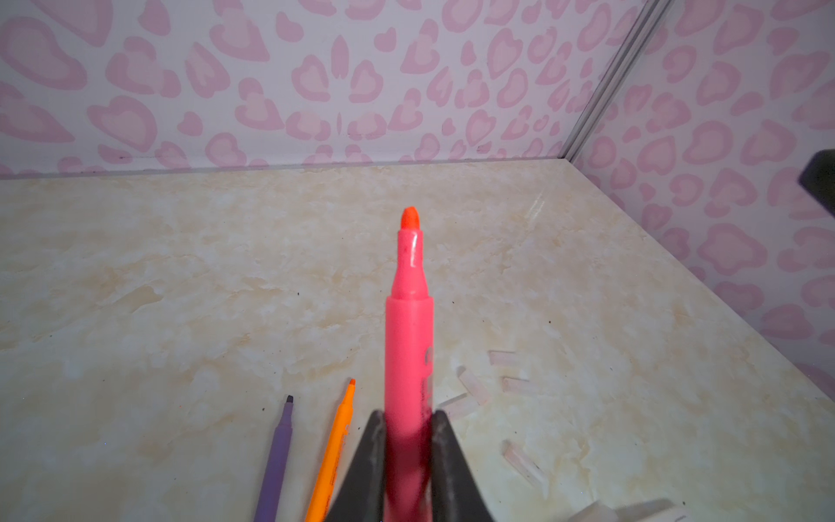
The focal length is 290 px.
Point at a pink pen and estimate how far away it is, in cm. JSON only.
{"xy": [410, 305], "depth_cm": 8.4}
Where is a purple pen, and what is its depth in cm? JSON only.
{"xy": [276, 461], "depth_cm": 24.3}
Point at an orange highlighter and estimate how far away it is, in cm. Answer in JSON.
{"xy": [323, 490], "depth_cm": 23.6}
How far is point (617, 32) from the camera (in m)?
0.59
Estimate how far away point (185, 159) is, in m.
0.48
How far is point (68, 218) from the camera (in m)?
0.37
